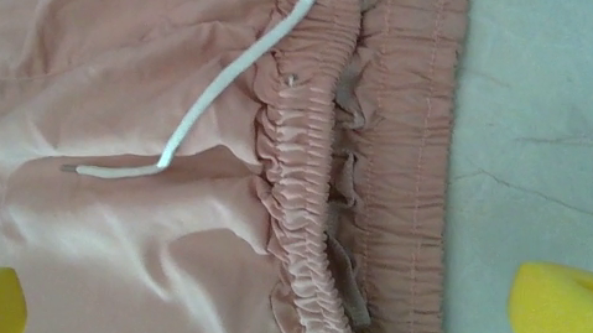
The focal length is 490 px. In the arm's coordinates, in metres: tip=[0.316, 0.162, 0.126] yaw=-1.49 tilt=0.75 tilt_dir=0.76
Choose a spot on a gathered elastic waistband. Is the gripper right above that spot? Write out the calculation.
Gathered elastic waistband: at (323, 119)
Spot straight below the gripper: (409, 221)
Error right in the picture ≈ -0.027 m
Error up in the picture ≈ 0.040 m
Picture right, in the arm's axes = (cos(yaw), sin(yaw)) = (cos(-1.49), sin(-1.49)) = (0.081, -0.997)
Picture up, in the arm's axes = (-sin(yaw), cos(yaw)) = (0.997, 0.081)
Move = error right × picture right + error up × picture up = -0.027 × (0.081, -0.997) + 0.040 × (0.997, 0.081) = (0.038, 0.030) m
New position = tip + move = (0.316, 0.162) + (0.038, 0.030) = (0.354, 0.192) m
Length of the move = √(0.038² + 0.030²) = 0.048 m
Lined up (within 0.02 m)? 0.048 ≥ 0.02, so no
